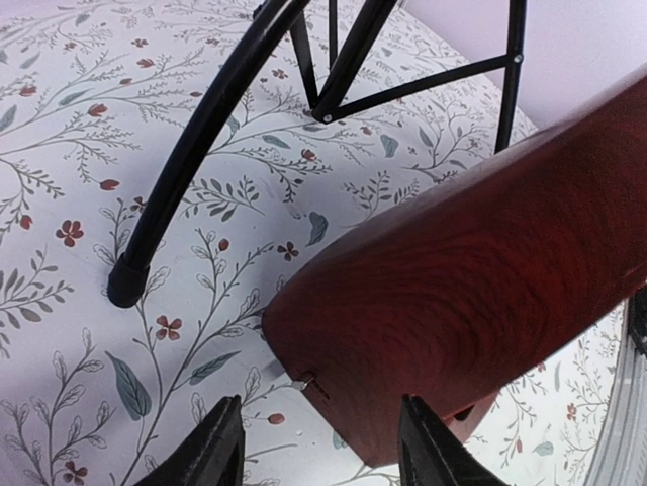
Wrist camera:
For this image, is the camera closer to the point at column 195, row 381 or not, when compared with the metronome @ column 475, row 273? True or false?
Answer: False
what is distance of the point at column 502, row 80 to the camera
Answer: 23.3 inches
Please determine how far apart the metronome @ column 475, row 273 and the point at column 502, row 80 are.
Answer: 27.5 inches
